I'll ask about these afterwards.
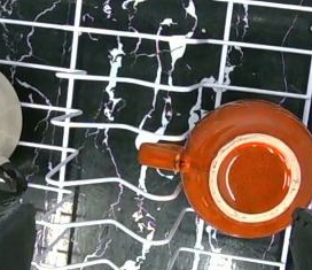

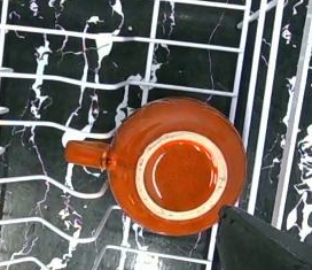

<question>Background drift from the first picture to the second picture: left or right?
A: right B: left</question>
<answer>B</answer>
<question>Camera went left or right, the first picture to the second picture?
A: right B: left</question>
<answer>A</answer>
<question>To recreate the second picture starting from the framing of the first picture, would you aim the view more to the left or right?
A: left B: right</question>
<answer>B</answer>
